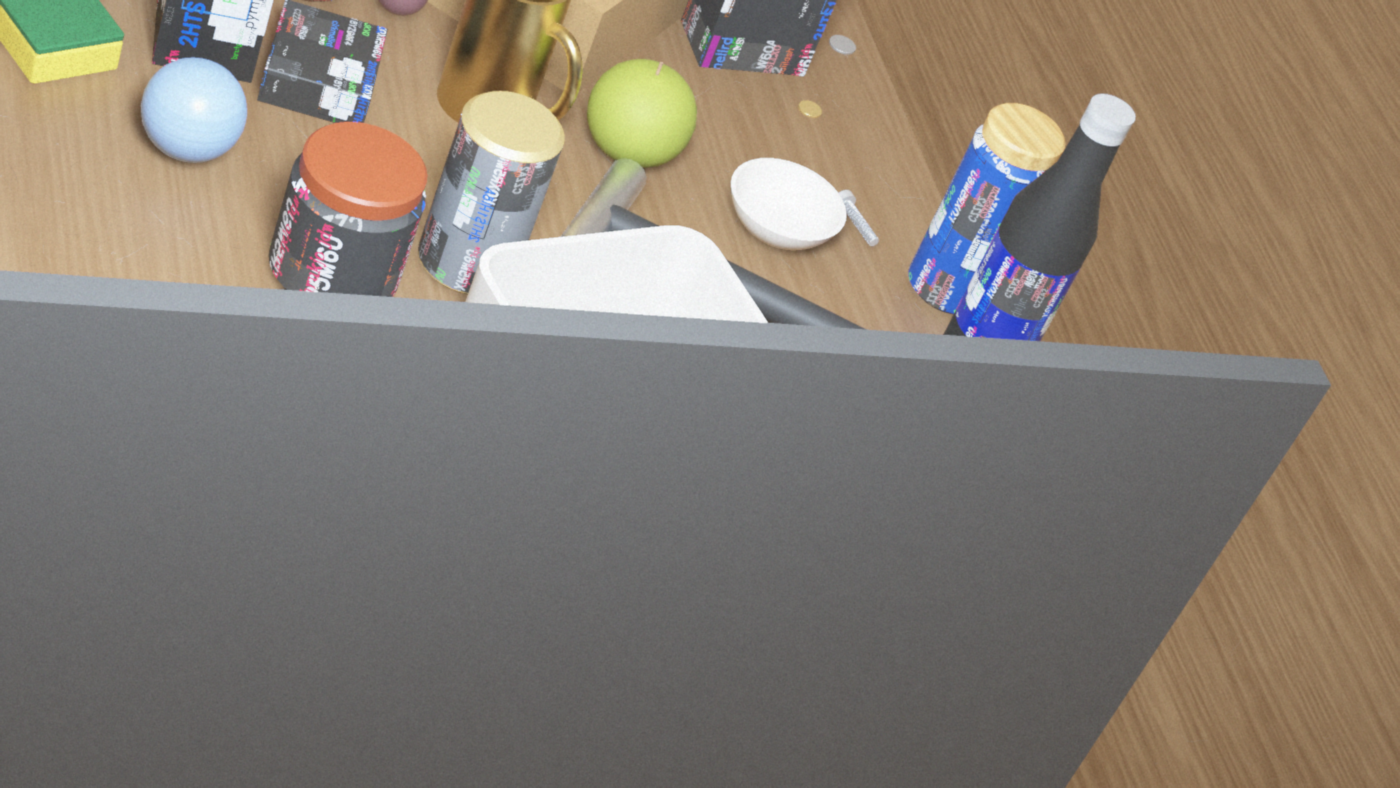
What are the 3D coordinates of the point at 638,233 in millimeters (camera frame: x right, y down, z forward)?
(-39, -102, 1710)

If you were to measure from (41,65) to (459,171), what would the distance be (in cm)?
29.0

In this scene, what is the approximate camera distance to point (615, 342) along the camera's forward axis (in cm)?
137.4

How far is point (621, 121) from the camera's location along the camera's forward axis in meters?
1.835

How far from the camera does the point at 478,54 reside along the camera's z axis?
1.817 metres

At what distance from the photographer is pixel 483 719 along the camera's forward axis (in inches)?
62.29

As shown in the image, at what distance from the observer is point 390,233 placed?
1.639 metres

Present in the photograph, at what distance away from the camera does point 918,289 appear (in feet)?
6.136

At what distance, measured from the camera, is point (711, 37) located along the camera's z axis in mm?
1973

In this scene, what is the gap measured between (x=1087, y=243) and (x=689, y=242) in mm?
257

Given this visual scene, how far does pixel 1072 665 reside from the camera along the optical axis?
1685 millimetres

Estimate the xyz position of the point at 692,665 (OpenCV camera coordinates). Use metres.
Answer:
(-0.004, 0.160, 1.591)

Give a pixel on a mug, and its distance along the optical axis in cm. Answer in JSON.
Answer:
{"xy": [508, 52], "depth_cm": 180.9}

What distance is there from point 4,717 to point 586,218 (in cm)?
52.2

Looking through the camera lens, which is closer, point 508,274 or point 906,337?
point 906,337

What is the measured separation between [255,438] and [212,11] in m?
0.499

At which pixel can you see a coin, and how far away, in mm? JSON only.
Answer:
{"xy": [809, 109], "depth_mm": 1994}

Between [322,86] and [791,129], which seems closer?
[322,86]

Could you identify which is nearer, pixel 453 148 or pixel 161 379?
pixel 161 379
